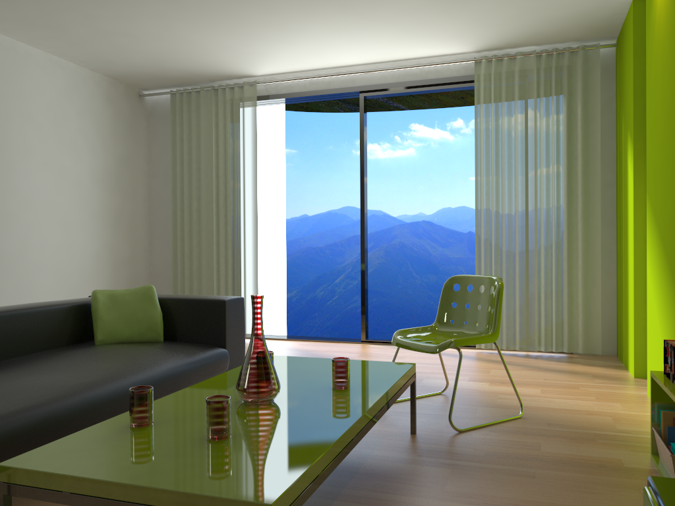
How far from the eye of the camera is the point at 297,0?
4036mm

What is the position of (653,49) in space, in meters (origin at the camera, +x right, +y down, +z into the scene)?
(1.82, -1.18, 3.37)

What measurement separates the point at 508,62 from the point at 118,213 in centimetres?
400

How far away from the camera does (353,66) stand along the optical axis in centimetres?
552

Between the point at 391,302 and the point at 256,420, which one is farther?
the point at 391,302

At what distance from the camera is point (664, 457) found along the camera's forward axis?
2.32m

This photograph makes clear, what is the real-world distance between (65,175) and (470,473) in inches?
175

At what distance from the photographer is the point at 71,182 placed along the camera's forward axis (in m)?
5.33

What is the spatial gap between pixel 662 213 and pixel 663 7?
1.09 meters

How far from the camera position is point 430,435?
9.39 feet

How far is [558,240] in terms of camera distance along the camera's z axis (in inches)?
195

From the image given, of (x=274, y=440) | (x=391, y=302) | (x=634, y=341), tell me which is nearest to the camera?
(x=274, y=440)

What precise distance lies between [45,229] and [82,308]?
1.99 m

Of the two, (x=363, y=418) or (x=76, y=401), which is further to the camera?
(x=76, y=401)

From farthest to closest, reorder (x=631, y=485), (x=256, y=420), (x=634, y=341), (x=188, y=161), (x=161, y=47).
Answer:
(x=188, y=161) → (x=161, y=47) → (x=634, y=341) → (x=631, y=485) → (x=256, y=420)

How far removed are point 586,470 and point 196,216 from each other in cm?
461

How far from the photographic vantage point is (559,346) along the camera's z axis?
4.96m

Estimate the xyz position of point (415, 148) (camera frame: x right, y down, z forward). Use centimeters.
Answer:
(156, -208, 1166)

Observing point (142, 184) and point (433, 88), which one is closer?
point (433, 88)

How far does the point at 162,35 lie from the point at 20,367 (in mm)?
3012

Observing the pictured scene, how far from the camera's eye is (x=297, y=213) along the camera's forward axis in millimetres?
11727

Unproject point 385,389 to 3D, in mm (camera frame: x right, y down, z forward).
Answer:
(196, 551, 2368)

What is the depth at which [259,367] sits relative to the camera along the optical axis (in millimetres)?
2138
